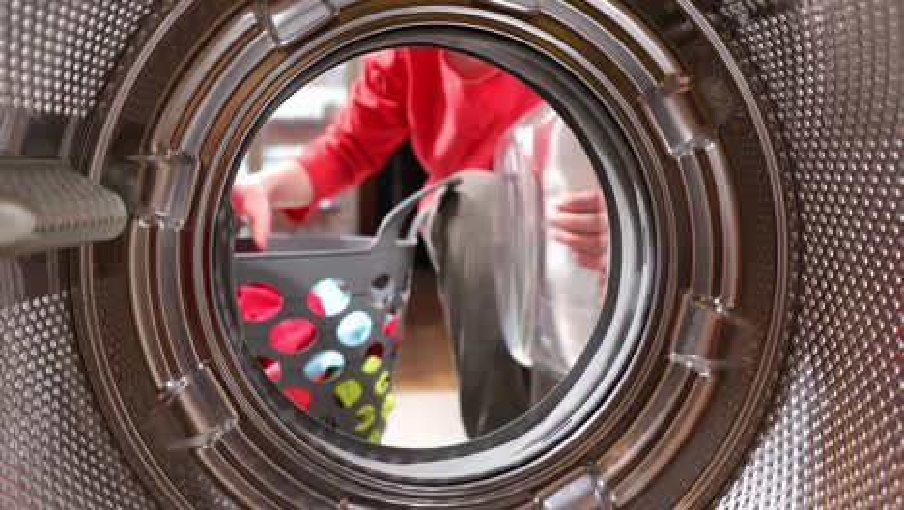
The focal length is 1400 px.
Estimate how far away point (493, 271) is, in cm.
260.2
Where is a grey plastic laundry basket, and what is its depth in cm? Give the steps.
Location: (333, 315)
Edge pixels: (311, 414), (408, 198)
Size in pixels = √((408 - 311)² + (414 - 198)²) = 237 px
True size ≈ 37.5 cm
Depth = focal length × true size / size in pixels = 1400 × 37.5 / 237 = 221.5 cm
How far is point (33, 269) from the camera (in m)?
1.586
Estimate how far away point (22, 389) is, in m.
1.588
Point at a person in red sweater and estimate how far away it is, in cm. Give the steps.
Location: (456, 226)
Edge pixels: (364, 56), (530, 404)
Size in pixels = √((530 - 364)² + (404 - 56)²) = 386 px
True size ≈ 74.0 cm
Depth = focal length × true size / size in pixels = 1400 × 74.0 / 386 = 268.4 cm
